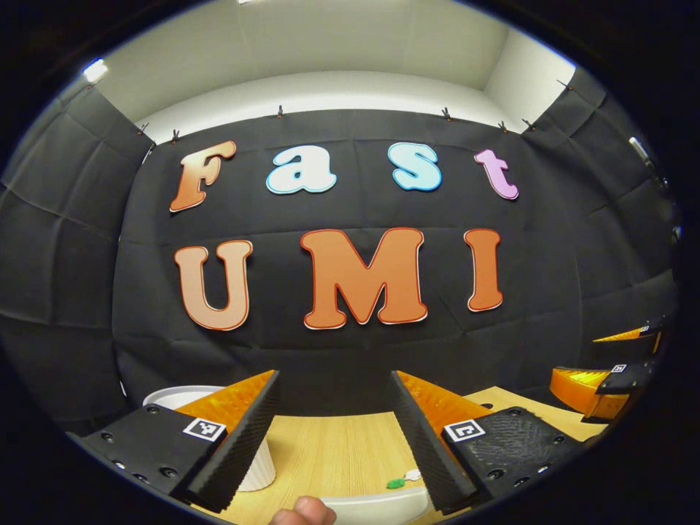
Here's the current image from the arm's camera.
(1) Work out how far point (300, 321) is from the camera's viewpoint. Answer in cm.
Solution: 55.9 cm
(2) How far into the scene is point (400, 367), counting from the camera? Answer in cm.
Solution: 56.1 cm
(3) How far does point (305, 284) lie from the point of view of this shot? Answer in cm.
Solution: 57.3 cm
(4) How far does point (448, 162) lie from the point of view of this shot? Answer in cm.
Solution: 65.6 cm
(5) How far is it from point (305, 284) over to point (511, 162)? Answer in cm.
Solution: 82.8 cm
